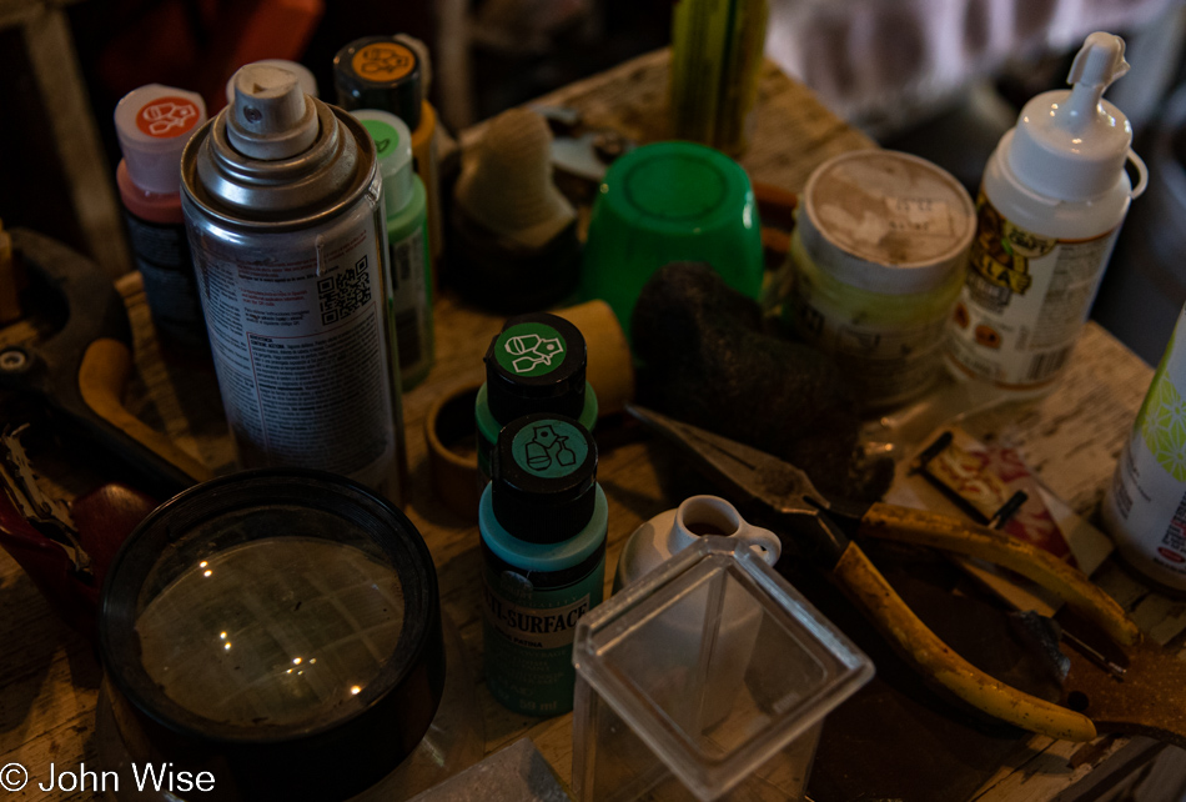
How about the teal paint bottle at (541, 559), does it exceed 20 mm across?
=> yes
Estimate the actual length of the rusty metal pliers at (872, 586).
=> 190 mm
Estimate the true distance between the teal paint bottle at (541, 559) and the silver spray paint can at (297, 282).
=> 111 mm
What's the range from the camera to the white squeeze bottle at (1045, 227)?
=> 586 mm
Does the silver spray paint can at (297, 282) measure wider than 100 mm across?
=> no
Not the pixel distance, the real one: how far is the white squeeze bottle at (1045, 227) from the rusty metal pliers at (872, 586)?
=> 150 mm
